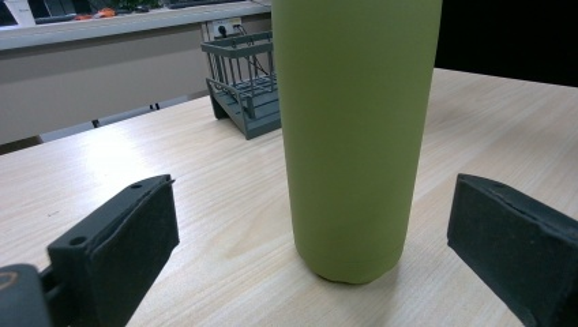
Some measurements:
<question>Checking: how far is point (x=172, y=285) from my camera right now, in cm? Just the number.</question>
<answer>18.5</answer>
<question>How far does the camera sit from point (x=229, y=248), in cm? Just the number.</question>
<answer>20.8</answer>
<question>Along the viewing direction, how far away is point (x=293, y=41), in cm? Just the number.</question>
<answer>11.2</answer>
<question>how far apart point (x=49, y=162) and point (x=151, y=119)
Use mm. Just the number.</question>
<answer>144</answer>
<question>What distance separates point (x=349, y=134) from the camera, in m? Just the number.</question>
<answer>0.122</answer>
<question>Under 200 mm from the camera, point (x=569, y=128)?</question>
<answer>No</answer>
